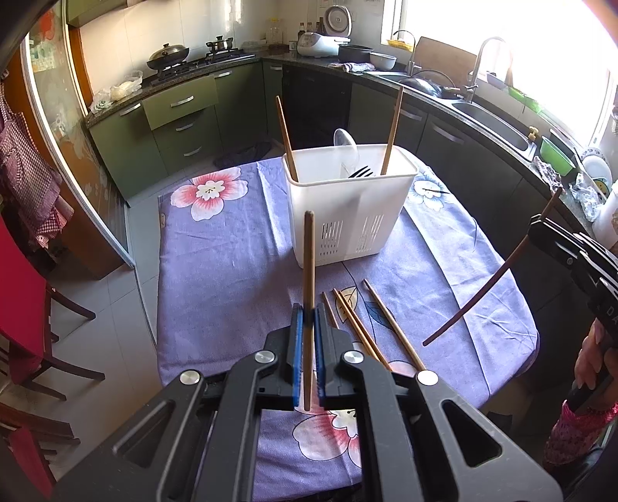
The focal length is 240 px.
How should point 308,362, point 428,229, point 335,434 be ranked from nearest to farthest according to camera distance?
point 308,362
point 335,434
point 428,229

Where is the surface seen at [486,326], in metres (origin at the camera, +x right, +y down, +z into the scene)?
(0.283, 0.116, 0.283)

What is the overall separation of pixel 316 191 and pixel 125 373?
1.258 meters

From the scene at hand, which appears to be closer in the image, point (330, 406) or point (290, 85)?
point (330, 406)

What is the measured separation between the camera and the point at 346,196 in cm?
23.5

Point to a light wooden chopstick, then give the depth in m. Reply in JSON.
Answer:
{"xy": [308, 305], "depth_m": 0.121}

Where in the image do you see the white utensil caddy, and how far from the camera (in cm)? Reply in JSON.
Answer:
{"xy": [348, 216], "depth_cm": 26.4}

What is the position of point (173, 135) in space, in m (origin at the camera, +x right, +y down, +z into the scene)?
(-0.920, -0.809, 1.309)

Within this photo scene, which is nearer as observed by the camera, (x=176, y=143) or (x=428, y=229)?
(x=428, y=229)

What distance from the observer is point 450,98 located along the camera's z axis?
0.798 m

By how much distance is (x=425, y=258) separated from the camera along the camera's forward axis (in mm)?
356

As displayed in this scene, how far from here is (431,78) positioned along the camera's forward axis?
87.5 cm

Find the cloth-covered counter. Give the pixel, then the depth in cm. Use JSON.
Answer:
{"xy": [216, 270], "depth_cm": 34.0}

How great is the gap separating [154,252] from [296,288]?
1281 millimetres

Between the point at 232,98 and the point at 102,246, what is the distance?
1.285 meters

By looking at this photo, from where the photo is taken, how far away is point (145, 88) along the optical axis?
1.006m

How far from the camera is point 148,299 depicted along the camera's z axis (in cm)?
104.8

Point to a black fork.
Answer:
[361,172]

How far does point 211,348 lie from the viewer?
0.894 ft

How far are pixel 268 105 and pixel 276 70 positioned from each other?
35.7cm

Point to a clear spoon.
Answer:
(345, 145)

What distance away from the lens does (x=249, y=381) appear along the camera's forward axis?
0.067 meters
